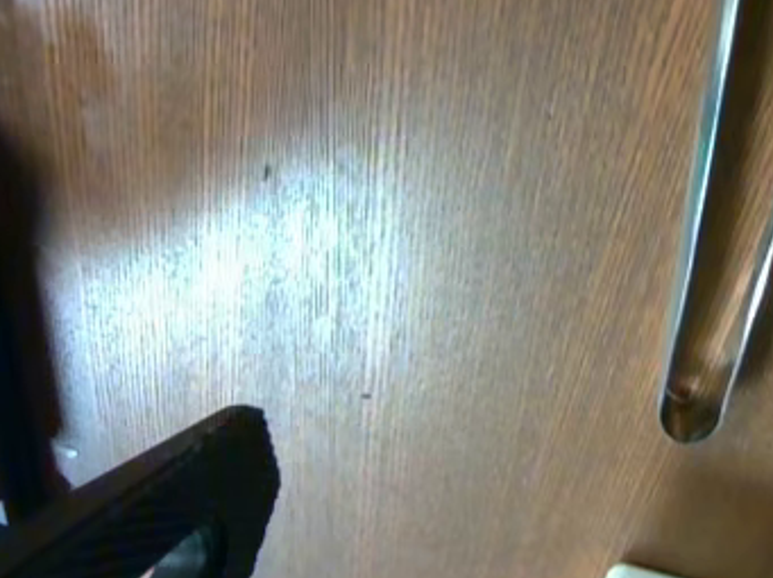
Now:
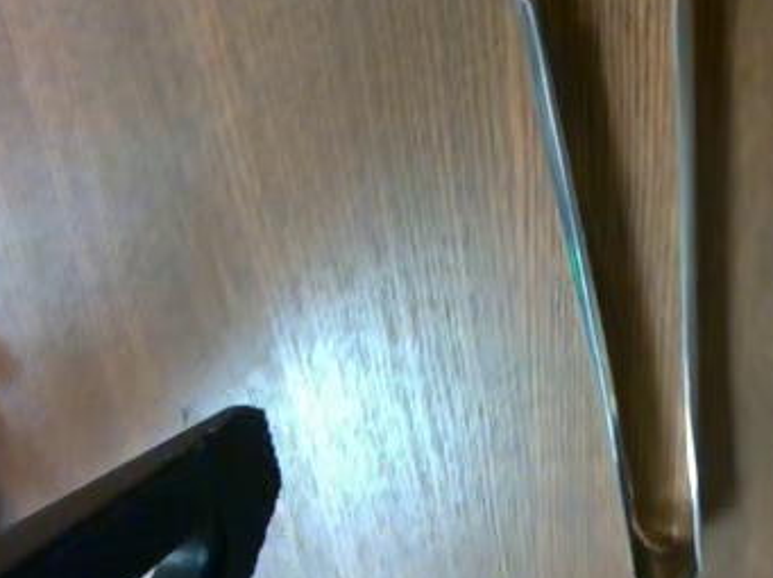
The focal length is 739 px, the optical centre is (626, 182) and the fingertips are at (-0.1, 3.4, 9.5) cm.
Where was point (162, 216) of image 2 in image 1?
out of view
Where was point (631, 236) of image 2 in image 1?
[760, 96]
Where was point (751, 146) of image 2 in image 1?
out of view
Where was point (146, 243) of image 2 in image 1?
out of view
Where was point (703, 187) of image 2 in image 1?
out of view
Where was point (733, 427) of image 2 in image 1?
out of view
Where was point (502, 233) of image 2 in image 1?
[638, 64]
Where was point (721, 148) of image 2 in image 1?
out of view
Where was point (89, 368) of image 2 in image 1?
[187, 99]
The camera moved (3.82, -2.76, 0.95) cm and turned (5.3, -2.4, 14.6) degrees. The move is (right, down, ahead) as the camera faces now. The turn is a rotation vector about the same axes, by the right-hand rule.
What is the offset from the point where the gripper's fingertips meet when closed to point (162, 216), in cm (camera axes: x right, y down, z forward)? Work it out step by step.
In image 1: out of view, so can't triangulate
Depth ~ 20.0 cm
Right of the camera = (x - centre x) * depth / focal length = (162 - 626) * 20.0 / 739 = -12.6 cm
Down from the camera = (y - centre y) * depth / focal length = (216 - 182) * 20.0 / 739 = 0.9 cm
Offset = (right, down, depth) - fingertips = (-12.6, 0.9, 20.0) - (-0.1, 3.4, 9.5) = (-12.5, -2.5, 10.5) cm
Between the fingers? no
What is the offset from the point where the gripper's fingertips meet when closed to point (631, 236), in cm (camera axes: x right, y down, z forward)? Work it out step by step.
In image 1: (760, 96)
Lens distortion: small
Without the rotation = (760, 96) rotated by (-5.3, 2.4, -14.6) degrees = (773, 129)
Shift in x = 773 - 631 = 142 px
Pixels from centre = 773 - 626 = 147 px
Depth = (focal length * move right - pixels from centre * move ahead) / shift = (739 * 3.82 - 147 * 0.95) / 142 = (2822.98 - 139.65) / 142 = 2683.33 / 142 = 18.9 cm
Right of the camera = (x - centre x) * depth / focal length = (631 - 626) * 18.9 / 739 = 0.1 cm
Down from the camera = (y - centre y) * depth / focal length = (236 - 182) * 18.9 / 739 = 1.4 cm
Offset = (right, down, depth) - fingertips = (0.1, 1.4, 18.9) - (-0.1, 3.4, 9.5) = (0.2, -2.0, 9.4) cm
Between the fingers? no
